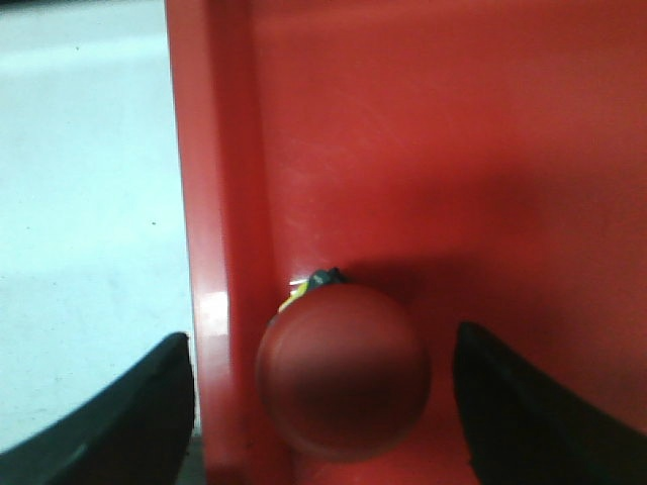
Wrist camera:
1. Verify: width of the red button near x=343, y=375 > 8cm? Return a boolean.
False
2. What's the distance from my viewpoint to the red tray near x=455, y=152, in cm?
18cm.
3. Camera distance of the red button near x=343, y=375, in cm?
11cm.
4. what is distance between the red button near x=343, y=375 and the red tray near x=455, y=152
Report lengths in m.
0.11m.
